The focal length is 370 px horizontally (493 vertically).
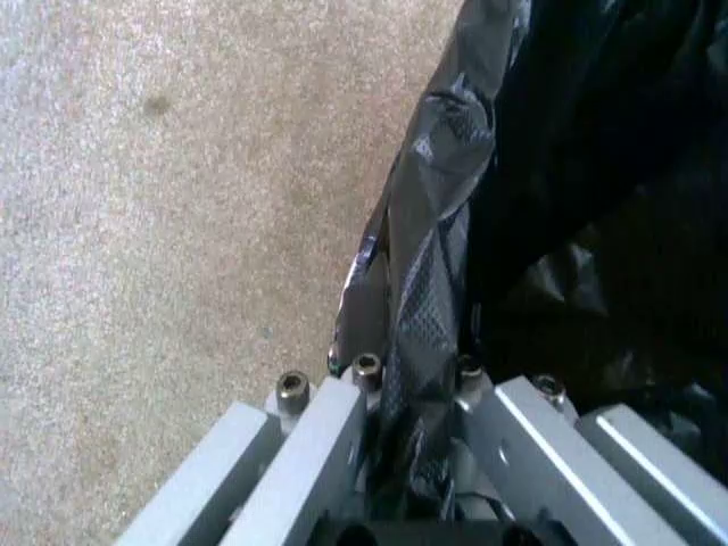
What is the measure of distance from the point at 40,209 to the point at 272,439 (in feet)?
0.971

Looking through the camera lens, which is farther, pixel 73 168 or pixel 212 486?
pixel 73 168

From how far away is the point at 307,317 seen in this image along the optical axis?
0.319 m

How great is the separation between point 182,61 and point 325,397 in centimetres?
29.6

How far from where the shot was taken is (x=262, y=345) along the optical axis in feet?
1.011

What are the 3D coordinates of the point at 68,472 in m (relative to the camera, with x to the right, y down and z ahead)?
(-0.218, 0.109, 0.270)

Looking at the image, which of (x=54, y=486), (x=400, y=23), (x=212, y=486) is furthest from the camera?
(x=400, y=23)

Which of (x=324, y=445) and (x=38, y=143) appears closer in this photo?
(x=324, y=445)

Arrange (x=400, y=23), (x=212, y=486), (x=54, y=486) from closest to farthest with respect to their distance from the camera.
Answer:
1. (x=212, y=486)
2. (x=54, y=486)
3. (x=400, y=23)

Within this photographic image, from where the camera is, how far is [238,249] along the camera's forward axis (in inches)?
12.01

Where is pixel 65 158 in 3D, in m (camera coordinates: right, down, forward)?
(-0.225, -0.066, 0.274)

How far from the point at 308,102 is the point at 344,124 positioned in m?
0.034

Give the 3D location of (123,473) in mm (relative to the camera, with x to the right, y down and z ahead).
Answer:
(-183, 114, 279)

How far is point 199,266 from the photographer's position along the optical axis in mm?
297

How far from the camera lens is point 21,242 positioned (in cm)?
26.6

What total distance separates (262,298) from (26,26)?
0.748 ft

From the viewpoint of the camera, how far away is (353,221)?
1.085ft

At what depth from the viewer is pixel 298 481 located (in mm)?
64

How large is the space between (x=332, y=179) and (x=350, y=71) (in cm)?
7.7

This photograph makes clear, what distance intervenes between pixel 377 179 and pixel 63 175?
248 mm

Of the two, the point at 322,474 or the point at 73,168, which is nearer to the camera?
the point at 322,474

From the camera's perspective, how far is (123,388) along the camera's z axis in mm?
281

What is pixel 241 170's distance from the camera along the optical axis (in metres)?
0.307
